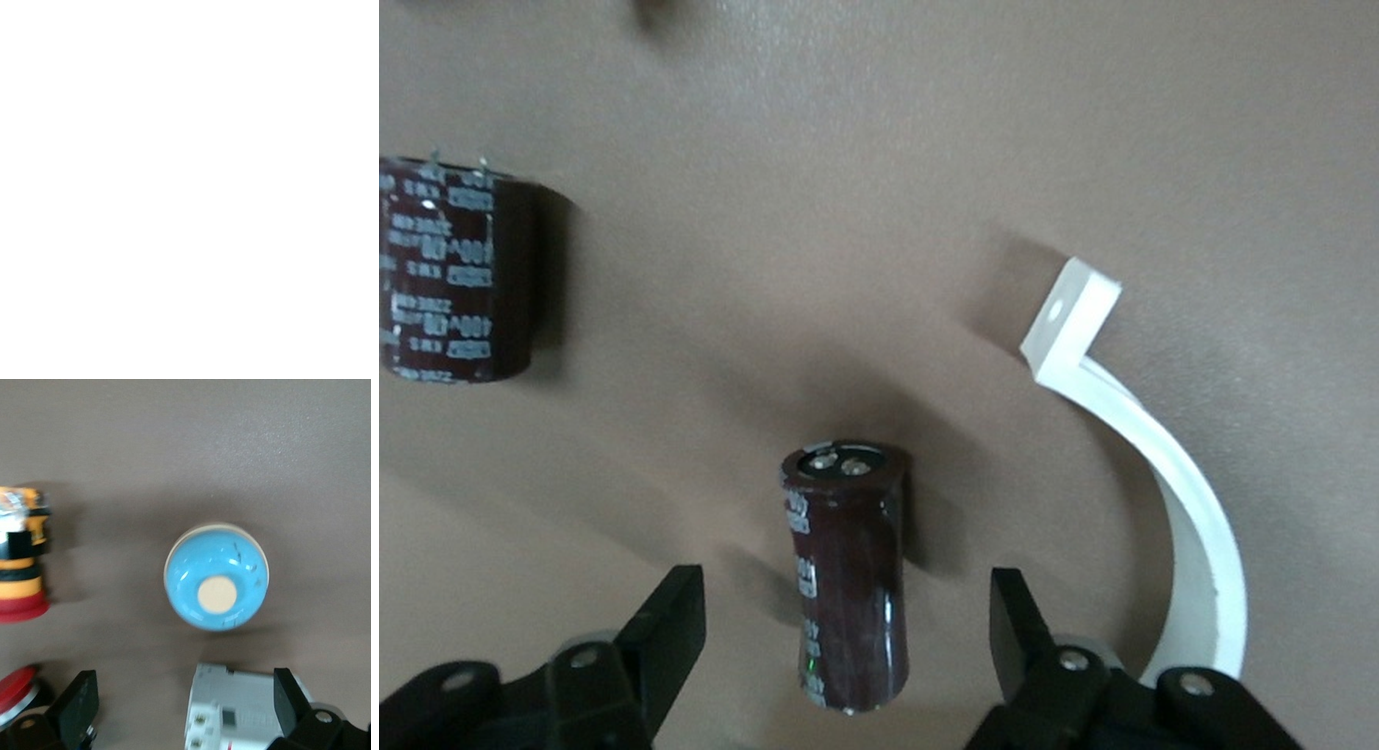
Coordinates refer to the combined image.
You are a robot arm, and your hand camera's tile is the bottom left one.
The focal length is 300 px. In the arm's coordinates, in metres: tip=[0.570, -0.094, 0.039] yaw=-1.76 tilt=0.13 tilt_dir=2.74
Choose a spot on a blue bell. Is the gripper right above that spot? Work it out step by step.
Blue bell: pixel (216, 578)
Spot straight below the gripper: (190, 636)
Offset right in the image ≈ 0.017 m
Offset up in the image ≈ 0.053 m
Image right, in the arm's axes = (cos(yaw), sin(yaw)) = (cos(-1.76), sin(-1.76)) = (-0.188, -0.982)
Image up, in the arm's axes = (-sin(yaw), cos(yaw)) = (0.982, -0.188)
Move = offset right × image right + offset up × image up = 0.017 × (-0.188, -0.982) + 0.053 × (0.982, -0.188) = (0.049, -0.027) m
Target = tip + move = (0.570, -0.094) + (0.049, -0.027) = (0.619, -0.121) m
Distance to move = √(0.049² + (-0.027)²) = 0.056 m
Lined up (within 0.02 m)? 0.056 ≥ 0.02, so no
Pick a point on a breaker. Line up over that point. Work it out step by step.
Breaker: pixel (237, 708)
Spot straight below the gripper: (190, 636)
Offset right in the image ≈ 0.030 m
Offset up in the image ≈ -0.025 m
Image right, in the arm's axes = (cos(yaw), sin(yaw)) = (cos(-1.76), sin(-1.76)) = (-0.188, -0.982)
Image up, in the arm's axes = (-sin(yaw), cos(yaw)) = (0.982, -0.188)
Move = offset right × image right + offset up × image up = 0.030 × (-0.188, -0.982) + (-0.025) × (0.982, -0.188) = (-0.030, -0.025) m
Target = tip + move = (0.570, -0.094) + (-0.030, -0.025) = (0.540, -0.119) m
Distance to move = √((-0.030)² + (-0.025)²) = 0.039 m
Lined up to begin with (within 0.02 m)? 0.039 ≥ 0.02, so no
